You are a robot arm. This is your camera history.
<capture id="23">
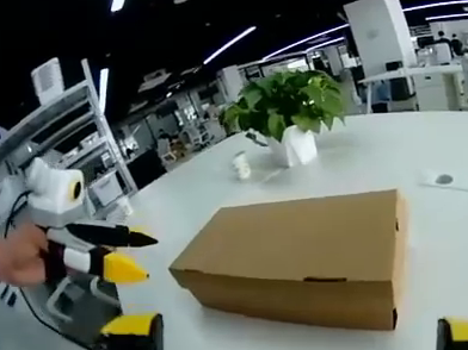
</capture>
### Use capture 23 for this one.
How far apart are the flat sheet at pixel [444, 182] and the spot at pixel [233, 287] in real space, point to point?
Approximately 0.424 m.

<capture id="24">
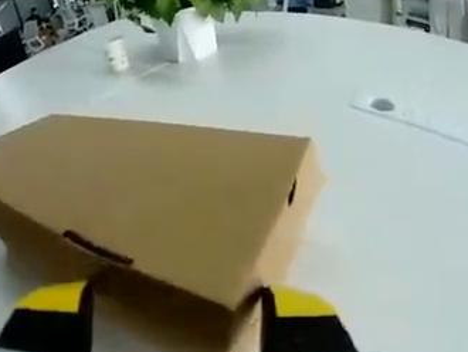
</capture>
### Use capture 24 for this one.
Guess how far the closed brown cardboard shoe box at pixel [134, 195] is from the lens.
Approximately 0.135 m.

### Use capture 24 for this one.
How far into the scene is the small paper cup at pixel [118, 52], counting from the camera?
Approximately 0.657 m.

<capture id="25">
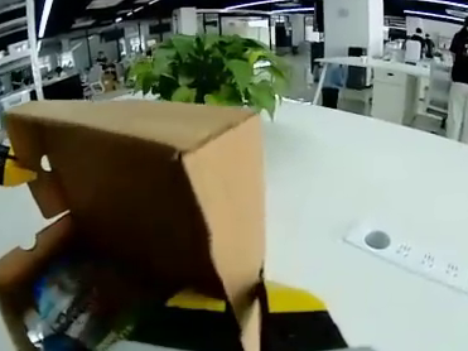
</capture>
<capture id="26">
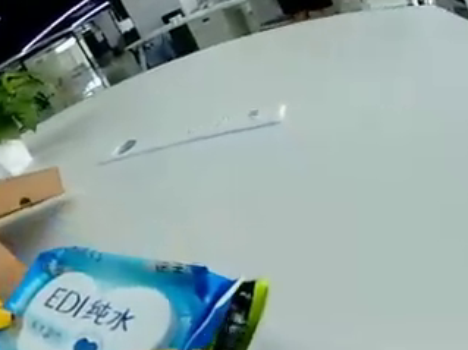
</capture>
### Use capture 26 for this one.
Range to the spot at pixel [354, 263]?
Approximately 0.177 m.

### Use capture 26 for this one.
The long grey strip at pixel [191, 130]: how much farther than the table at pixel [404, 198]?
Approximately 0.225 m.

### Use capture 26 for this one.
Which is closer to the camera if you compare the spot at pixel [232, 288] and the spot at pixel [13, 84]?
The spot at pixel [232, 288].

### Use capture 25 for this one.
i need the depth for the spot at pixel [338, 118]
Approximately 0.844 m.

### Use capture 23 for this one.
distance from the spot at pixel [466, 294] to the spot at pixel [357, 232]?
Approximately 0.156 m.

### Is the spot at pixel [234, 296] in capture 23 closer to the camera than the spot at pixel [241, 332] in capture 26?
No.

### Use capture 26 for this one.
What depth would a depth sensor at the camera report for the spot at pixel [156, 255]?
Approximately 0.245 m.

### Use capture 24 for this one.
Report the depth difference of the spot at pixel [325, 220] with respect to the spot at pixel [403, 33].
Approximately -0.438 m.

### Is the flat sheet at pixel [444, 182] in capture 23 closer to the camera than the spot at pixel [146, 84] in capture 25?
Yes.

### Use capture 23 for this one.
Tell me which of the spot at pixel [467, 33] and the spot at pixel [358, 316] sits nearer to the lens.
The spot at pixel [358, 316].

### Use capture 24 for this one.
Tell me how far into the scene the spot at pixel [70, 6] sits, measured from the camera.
Approximately 4.364 m.

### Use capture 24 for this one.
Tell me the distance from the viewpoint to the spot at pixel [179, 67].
Approximately 0.637 m.

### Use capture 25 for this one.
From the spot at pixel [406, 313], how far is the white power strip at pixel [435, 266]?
Approximately 0.099 m.

